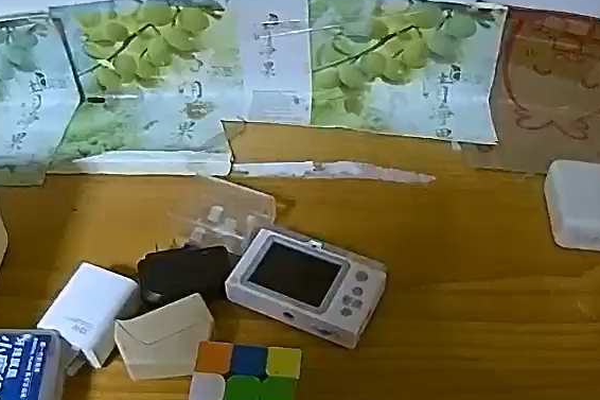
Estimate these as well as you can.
Left or right: which way does the white charger travel to reach the black case at <184, 271> in this shot? Answer: right
Is the white wedge-shaped box at <166, 337> too wide to be grasped by fingers that can open only to 13 centimeters? Answer yes or no. Answer: no
Down or up in the picture: which way must the white wedge-shaped box at <166, 337> go to end up at the black case at <184, 271>? Answer: up
From the white charger at <92, 316>, in which camera directions and by how much does the white wedge-shaped box at <166, 337> lie? Left/right, up/down, forward/back please. Report lengths in cm. Positive means right and down and forward. Answer: (4.7, 1.1, -0.9)
